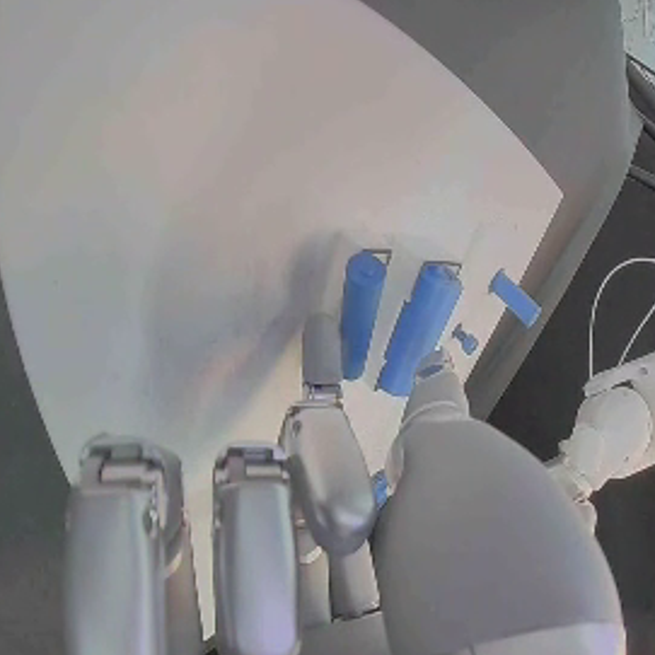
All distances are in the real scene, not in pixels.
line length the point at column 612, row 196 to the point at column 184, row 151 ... 70.4 cm
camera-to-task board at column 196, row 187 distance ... 8.9 cm
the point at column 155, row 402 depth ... 11.0 cm
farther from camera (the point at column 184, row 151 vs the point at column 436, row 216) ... The point at column 436, row 216
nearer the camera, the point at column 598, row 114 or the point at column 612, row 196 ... The point at column 598, row 114
